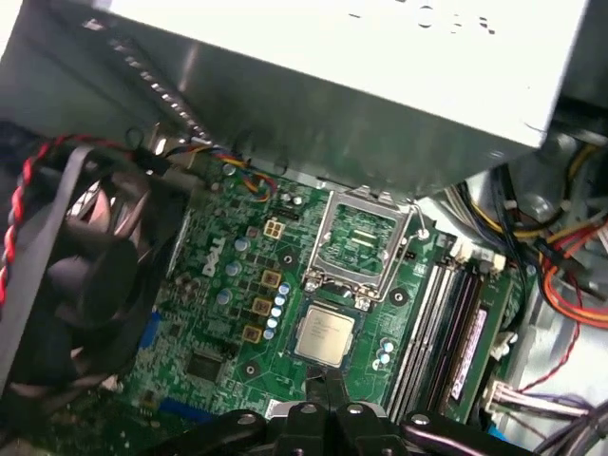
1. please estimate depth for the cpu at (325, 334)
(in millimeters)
I'd estimate 236 millimeters.
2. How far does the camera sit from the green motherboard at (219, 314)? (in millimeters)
Close to 243 millimeters.
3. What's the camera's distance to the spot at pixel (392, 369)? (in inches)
About 9.4 inches.
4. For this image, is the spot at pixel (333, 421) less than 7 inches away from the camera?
Yes.
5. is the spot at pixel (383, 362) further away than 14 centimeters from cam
Yes.
